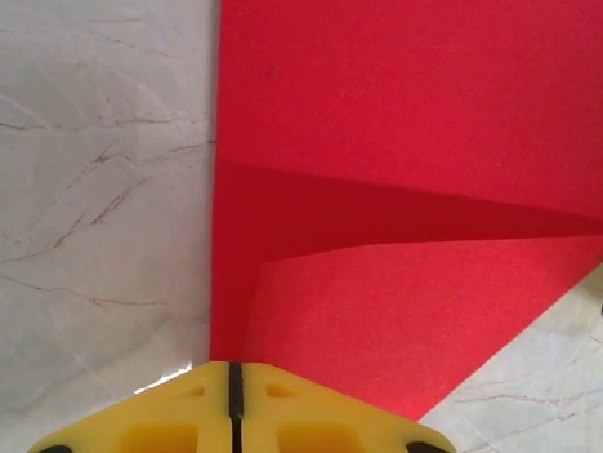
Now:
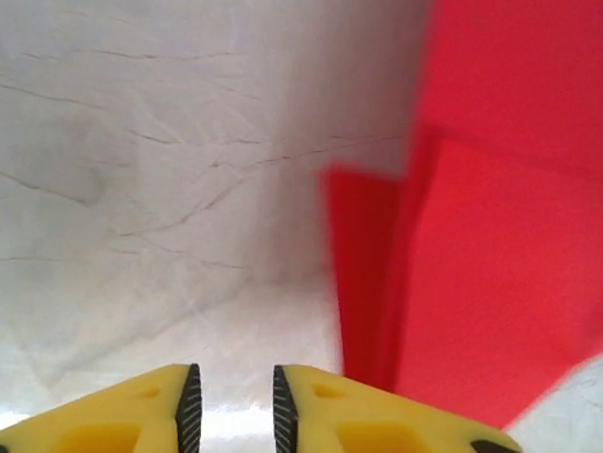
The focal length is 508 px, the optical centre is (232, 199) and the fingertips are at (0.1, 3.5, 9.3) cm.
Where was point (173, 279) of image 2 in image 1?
[49, 328]
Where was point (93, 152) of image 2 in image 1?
out of view
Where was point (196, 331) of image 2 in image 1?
[90, 395]
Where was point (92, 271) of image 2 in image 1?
out of view
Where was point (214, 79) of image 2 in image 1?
[91, 25]
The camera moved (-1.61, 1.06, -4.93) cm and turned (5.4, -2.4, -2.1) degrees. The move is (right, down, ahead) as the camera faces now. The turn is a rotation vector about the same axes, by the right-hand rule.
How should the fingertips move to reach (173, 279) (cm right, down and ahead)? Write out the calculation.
Match in image 1: (49, 328)
Lens distortion: small
Corrected for the turn = (49, 328) rotated by (-5.4, 2.4, 2.1) degrees = (62, 371)
Shift in x = 62 - 173 = -111 px
Pixels from centre = 62 - 232 = -170 px
Depth = (focal length · move right - pixels from centre · move ahead) / shift = (508 · (-1.61) - (-170) · (-4.93)) / (-111) = (-817.88 - 838.1) / (-111) = -1655.98 / (-111) = 14.9 cm
Right of the camera = (x - centre x) · depth / focal length = (173 - 232) · 14.9 / 508 = -1.7 cm
Down from the camera = (y - centre y) · depth / focal length = (279 - 199) · 14.9 / 508 = 2.3 cm
From the fingertips = (right, down, depth) - fingertips = (-1.7, 2.3, 14.9) - (0.1, 3.5, 9.3) = (-1.8, -1.2, 5.6) cm
Between the fingers? no
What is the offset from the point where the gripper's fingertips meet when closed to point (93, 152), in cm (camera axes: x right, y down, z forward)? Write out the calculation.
Match in image 1: out of view, so can't triangulate
Depth by eye ≈ 14.0 cm
Right of the camera = (x - centre x) · depth / focal length = (93 - 232) · 14.0 / 508 = -3.8 cm
Down from the camera = (y - centre y) · depth / focal length = (152 - 199) · 14.0 / 508 = -1.3 cm
From the fingertips = (right, down, depth) - fingertips = (-3.8, -1.3, 14.0) - (0.1, 3.5, 9.3) = (-3.9, -4.8, 4.7) cm
Between the fingers? no
